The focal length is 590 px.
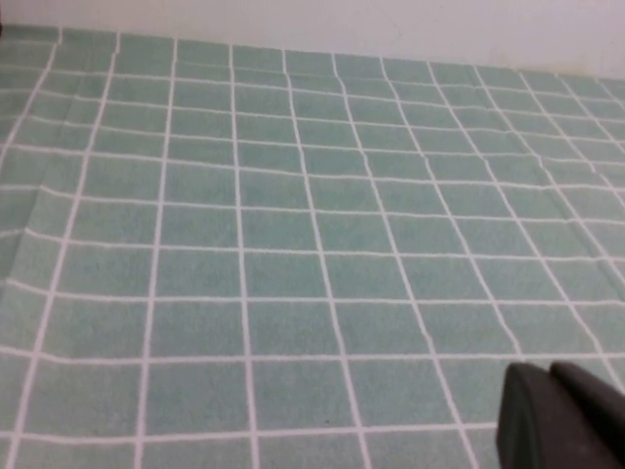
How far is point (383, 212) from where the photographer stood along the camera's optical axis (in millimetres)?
389

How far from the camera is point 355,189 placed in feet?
1.32

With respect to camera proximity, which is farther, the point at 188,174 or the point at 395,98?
the point at 395,98

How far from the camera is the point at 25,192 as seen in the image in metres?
0.34

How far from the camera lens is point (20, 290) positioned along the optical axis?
290mm

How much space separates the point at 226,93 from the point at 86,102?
105 mm

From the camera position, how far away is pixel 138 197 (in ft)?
1.17

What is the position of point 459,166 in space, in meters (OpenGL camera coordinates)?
(0.116, 0.057, -0.447)

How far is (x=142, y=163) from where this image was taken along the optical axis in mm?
382

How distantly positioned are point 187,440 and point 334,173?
22.1cm

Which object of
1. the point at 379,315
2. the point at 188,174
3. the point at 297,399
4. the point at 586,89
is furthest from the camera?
the point at 586,89

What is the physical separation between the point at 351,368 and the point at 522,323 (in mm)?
110

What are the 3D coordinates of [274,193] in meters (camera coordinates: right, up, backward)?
(-0.020, 0.031, -0.385)

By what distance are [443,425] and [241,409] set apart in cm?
9.4

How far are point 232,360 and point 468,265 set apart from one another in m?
0.16

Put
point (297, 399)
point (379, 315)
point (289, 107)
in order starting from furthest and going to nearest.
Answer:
1. point (289, 107)
2. point (379, 315)
3. point (297, 399)

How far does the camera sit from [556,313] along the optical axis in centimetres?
34.5

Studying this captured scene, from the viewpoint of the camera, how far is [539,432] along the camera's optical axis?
8.7 centimetres

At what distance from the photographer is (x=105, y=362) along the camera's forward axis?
270 mm

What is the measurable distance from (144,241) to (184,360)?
8.4cm

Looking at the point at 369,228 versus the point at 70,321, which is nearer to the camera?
the point at 70,321

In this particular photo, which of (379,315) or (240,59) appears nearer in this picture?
(379,315)

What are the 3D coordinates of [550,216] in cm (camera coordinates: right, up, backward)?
(17.2, 1.8, -41.8)
